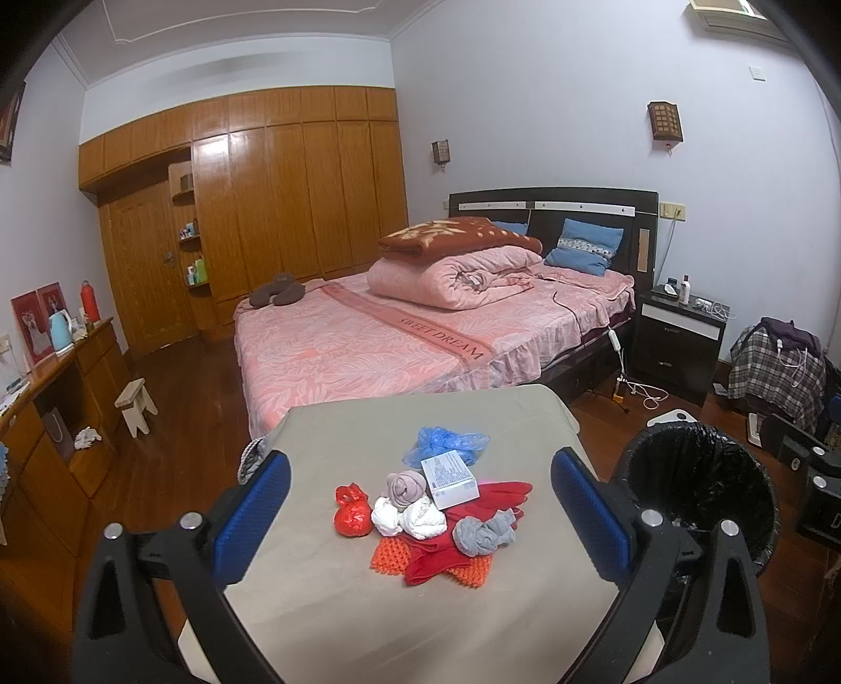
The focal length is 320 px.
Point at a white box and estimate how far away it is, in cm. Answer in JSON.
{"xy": [450, 474], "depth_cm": 39.6}
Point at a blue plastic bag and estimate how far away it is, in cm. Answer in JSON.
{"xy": [444, 442], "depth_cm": 49.8}
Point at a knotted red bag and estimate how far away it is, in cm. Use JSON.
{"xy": [351, 511], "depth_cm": 38.0}
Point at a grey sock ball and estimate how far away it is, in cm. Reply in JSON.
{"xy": [481, 534], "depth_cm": 32.2}
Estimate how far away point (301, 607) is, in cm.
27.8
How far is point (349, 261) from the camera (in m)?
3.355
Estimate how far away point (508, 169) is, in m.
2.184
